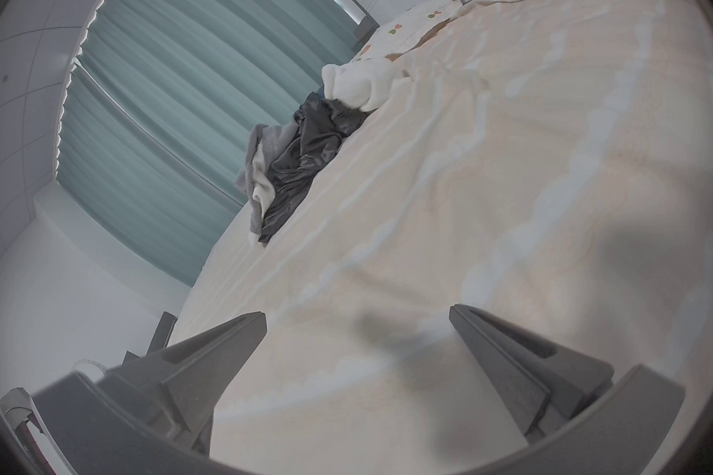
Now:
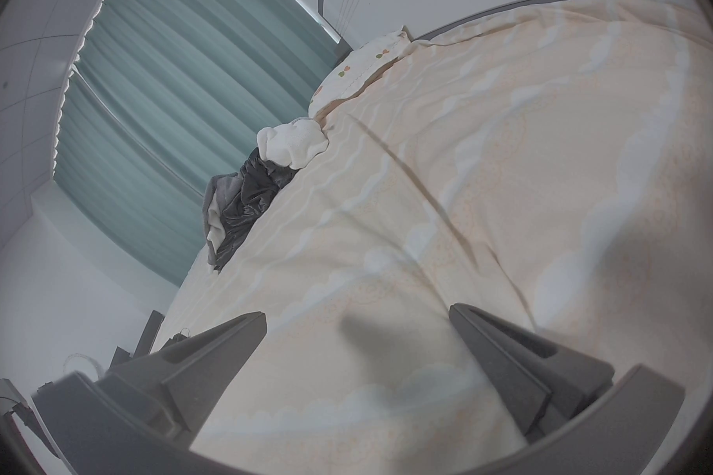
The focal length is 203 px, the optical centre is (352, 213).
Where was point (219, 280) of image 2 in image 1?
[272, 251]
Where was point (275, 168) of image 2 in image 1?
[343, 110]
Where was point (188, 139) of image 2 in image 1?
[201, 128]
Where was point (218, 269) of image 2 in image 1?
[264, 240]
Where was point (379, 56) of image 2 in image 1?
[431, 16]
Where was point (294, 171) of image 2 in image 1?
[365, 114]
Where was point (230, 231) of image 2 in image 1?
[283, 188]
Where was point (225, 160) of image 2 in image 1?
[241, 148]
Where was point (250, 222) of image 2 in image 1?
[309, 176]
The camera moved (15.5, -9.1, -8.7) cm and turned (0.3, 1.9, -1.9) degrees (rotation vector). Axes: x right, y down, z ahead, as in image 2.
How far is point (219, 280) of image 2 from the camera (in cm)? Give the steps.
Match in image 1: (272, 251)
Lens distortion: too large to triangulate
Depth by eye: about 38.7 cm
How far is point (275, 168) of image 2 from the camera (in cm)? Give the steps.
Match in image 1: (343, 110)
Lens distortion: too large to triangulate
Depth by eye: about 45.0 cm
